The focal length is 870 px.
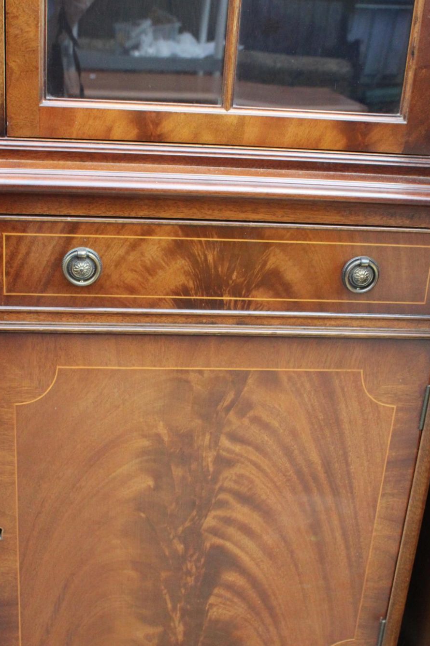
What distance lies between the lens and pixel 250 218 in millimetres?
1214

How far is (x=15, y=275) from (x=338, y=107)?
1.68 ft

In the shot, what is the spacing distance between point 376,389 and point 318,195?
1.07 ft

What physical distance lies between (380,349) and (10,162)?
60 centimetres

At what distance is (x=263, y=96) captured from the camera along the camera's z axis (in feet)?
4.06

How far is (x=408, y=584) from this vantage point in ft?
5.15

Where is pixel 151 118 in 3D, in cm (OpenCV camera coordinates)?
(-9, -28, 122)

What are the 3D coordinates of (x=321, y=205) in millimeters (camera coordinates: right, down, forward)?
(147, -162, 1220)

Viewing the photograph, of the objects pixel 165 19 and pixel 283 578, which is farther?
pixel 283 578

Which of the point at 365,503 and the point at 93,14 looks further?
the point at 365,503

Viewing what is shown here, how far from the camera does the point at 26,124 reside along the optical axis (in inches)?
47.0

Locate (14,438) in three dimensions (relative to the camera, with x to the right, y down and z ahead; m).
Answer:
(-0.30, 0.17, 1.28)

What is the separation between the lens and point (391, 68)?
4.12ft

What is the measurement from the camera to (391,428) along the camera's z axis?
1.36 meters

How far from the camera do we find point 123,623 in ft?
4.65

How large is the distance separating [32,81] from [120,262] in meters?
0.26

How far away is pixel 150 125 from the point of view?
1219mm

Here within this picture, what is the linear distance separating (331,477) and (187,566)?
0.28 metres

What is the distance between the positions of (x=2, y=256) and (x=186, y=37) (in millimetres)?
389

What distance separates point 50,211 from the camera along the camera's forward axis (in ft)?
3.84
